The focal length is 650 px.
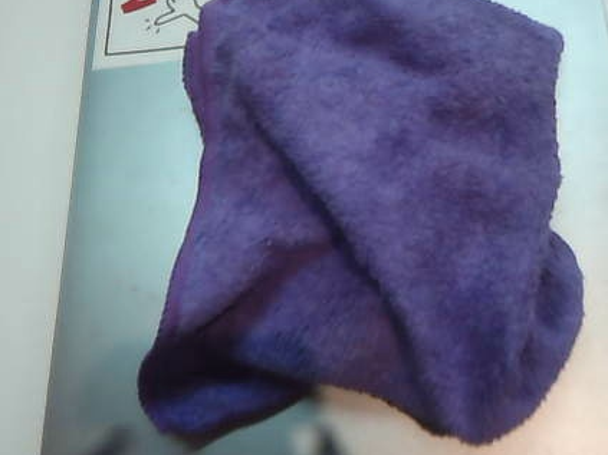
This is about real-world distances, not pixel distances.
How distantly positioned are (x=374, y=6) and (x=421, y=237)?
0.098 m

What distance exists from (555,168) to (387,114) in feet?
0.189

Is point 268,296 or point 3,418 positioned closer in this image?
point 268,296

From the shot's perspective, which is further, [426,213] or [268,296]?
[268,296]

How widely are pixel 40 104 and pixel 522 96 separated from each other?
0.770 ft

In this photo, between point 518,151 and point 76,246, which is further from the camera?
point 76,246

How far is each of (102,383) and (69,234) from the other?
0.218ft

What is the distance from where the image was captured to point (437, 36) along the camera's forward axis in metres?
0.233

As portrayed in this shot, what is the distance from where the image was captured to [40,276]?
0.299m

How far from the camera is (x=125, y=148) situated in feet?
0.945

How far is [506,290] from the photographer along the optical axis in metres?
0.194

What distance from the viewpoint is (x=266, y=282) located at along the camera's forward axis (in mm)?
223

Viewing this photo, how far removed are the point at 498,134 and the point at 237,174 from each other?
0.296 ft

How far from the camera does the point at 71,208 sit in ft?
0.934

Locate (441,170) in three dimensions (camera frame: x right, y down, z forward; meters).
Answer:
(0.044, -0.018, 0.207)

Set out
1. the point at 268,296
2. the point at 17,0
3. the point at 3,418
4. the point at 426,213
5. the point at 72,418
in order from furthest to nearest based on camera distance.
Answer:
the point at 17,0 → the point at 3,418 → the point at 72,418 → the point at 268,296 → the point at 426,213

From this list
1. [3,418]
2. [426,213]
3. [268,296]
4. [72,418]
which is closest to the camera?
[426,213]

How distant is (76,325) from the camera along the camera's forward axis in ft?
0.878

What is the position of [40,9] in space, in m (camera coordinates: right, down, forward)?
(-0.144, -0.119, 0.348)

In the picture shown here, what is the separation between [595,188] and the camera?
0.806 ft

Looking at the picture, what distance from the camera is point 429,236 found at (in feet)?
0.649

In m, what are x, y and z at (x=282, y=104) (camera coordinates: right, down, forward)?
(-0.007, -0.041, 0.214)

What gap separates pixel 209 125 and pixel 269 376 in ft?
0.313
